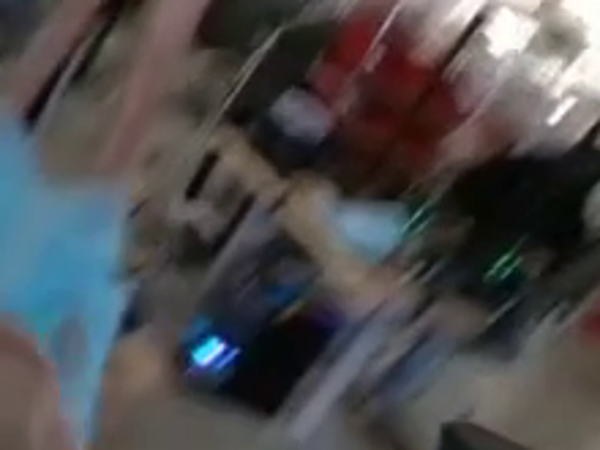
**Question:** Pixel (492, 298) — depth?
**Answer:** 3.94 m

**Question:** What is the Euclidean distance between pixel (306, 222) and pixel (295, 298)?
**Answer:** 0.40 m

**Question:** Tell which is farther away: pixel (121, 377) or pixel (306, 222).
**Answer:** Pixel (306, 222)

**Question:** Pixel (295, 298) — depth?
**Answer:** 3.61 m

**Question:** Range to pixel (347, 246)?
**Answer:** 3.39 m

